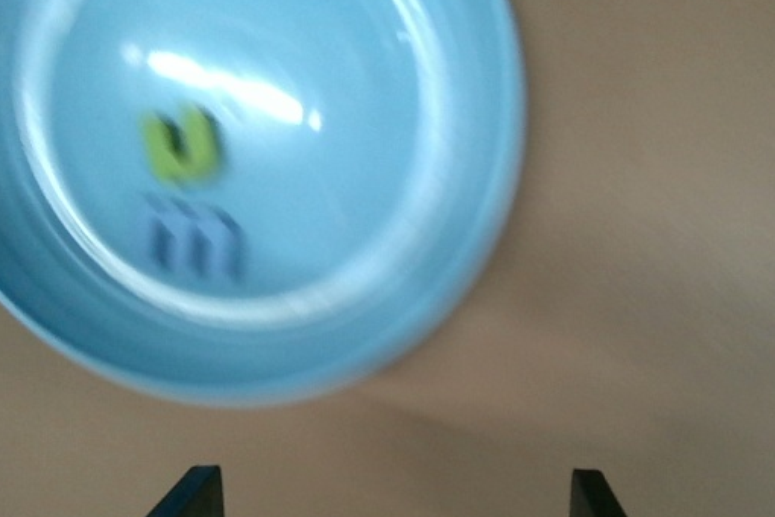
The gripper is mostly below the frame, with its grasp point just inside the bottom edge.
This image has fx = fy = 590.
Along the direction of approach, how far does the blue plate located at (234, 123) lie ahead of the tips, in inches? 2.1 in
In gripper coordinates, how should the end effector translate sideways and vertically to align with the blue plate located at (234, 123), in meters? 0.060 m to the left, 0.113 m up
